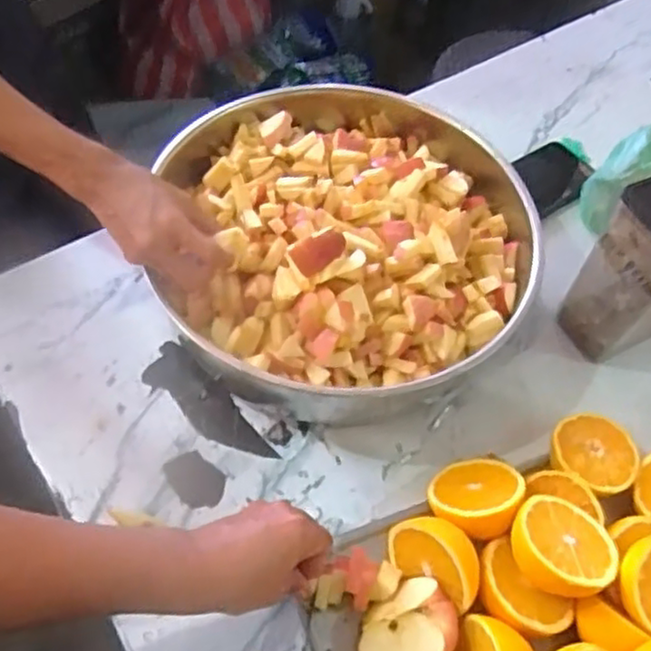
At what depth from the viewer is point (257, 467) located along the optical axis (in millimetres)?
603

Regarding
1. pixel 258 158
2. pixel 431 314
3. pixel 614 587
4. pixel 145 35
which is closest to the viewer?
pixel 614 587

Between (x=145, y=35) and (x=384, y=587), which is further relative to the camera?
(x=145, y=35)

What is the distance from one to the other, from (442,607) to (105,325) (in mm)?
408

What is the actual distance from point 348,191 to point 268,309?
0.145m

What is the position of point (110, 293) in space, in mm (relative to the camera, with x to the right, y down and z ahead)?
(-221, -33, 696)

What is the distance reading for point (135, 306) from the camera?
0.688 m

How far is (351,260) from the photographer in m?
0.569

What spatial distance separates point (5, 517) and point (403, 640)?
0.285 m

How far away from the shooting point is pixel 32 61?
1.585 m

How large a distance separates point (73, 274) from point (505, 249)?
436 mm

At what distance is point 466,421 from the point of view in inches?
25.63

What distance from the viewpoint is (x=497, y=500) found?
0.541 m

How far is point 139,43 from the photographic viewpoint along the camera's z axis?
1.605 meters

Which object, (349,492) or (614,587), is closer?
(614,587)

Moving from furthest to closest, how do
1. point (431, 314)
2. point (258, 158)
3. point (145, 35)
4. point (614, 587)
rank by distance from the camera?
point (145, 35), point (258, 158), point (431, 314), point (614, 587)

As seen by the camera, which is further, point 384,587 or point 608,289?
point 608,289

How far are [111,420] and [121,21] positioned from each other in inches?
47.87

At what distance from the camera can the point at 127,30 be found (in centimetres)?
155.3

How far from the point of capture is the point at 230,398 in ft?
2.054

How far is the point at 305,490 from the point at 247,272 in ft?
0.650

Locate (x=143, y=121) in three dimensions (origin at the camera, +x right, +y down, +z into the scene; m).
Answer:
(-0.493, -0.554, 1.826)

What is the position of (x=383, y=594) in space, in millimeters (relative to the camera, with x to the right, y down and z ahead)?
(45, 206, 531)
